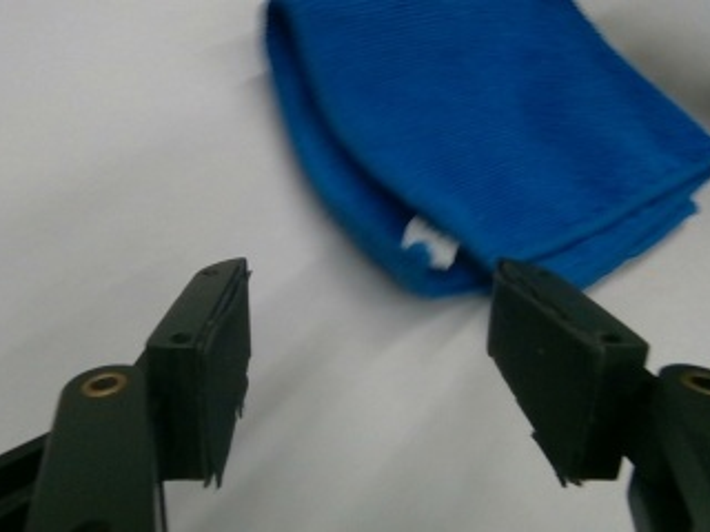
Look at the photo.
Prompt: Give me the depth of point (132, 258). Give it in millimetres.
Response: 157

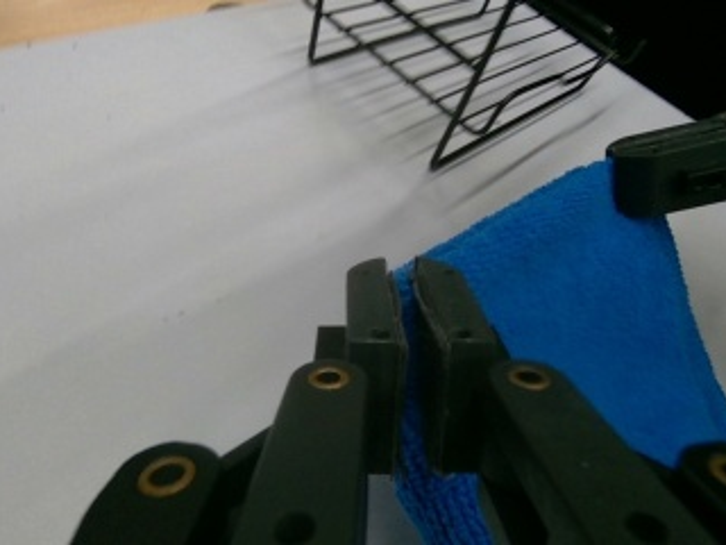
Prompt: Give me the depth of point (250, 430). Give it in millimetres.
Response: 169

